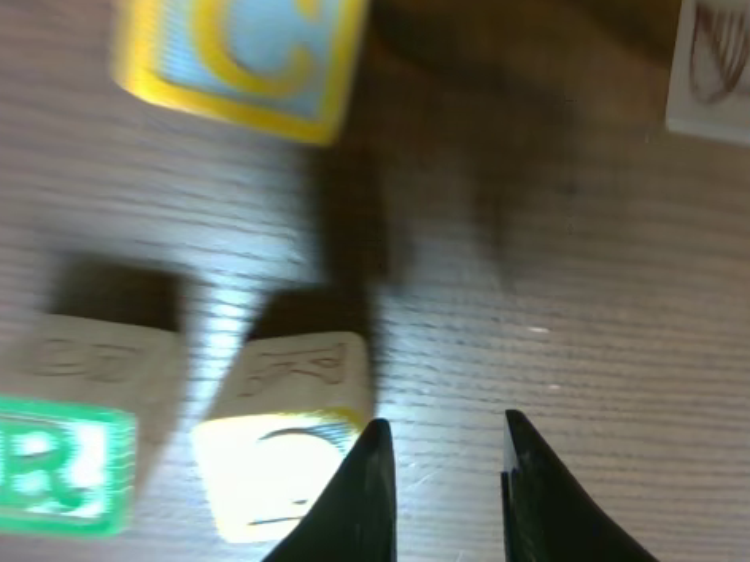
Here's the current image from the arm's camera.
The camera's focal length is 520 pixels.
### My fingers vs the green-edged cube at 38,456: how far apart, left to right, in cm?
7.0 to the left

